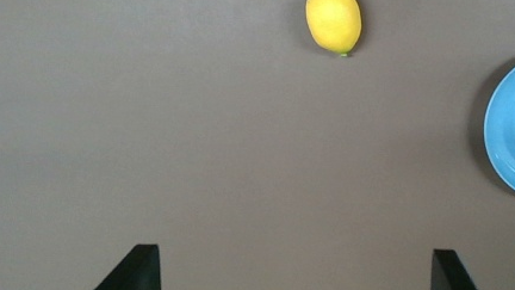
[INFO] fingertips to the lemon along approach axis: 14.8 inches
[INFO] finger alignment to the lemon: right 0.8 inches and up 4.9 inches
